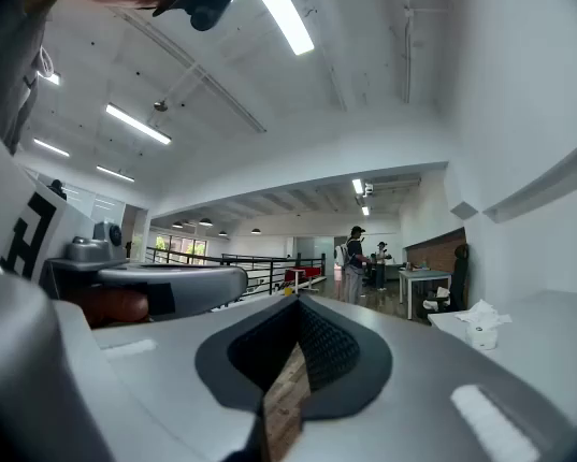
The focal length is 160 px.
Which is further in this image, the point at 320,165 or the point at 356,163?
the point at 320,165

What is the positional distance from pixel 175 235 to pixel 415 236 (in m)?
8.689

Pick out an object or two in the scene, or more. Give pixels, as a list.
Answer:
- small white container (482, 329)

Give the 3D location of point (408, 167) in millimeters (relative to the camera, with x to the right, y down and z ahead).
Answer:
(1465, -766, 1583)

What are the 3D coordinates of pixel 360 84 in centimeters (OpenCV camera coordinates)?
(97.5, -205.3, 162.3)

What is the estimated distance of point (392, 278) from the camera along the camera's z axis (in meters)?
5.768

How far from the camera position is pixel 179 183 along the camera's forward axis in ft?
14.472

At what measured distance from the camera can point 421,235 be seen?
334.7 cm

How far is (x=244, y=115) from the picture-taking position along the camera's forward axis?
2.456 meters

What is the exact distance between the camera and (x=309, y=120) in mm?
2345

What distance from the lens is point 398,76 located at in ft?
4.357

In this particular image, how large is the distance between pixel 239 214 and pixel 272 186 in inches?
165.58

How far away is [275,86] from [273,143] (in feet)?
3.167

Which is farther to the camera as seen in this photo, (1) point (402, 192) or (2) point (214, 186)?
(1) point (402, 192)

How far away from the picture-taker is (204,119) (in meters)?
2.819

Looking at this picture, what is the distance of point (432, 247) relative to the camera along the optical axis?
9.616 feet

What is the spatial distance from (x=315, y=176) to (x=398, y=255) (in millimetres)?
5373

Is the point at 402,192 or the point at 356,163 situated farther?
the point at 402,192
